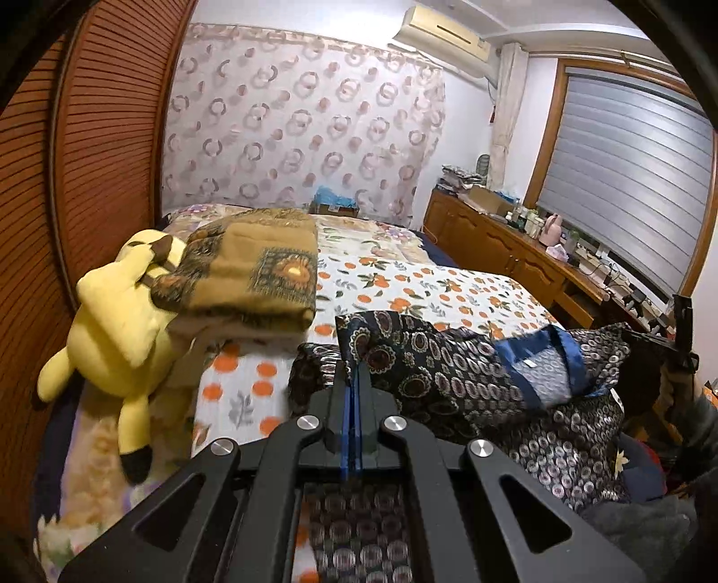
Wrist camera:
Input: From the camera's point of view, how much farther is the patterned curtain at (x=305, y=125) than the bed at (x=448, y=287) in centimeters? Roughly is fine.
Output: Around 122 centimeters, I think.
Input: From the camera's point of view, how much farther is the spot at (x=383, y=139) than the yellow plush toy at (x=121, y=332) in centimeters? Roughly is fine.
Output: Around 159 centimeters, I think.
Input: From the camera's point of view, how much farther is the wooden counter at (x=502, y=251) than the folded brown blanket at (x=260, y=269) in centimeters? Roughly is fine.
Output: Around 129 centimeters, I think.
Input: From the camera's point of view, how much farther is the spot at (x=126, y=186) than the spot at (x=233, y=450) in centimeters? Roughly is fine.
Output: Around 61 centimeters, I think.
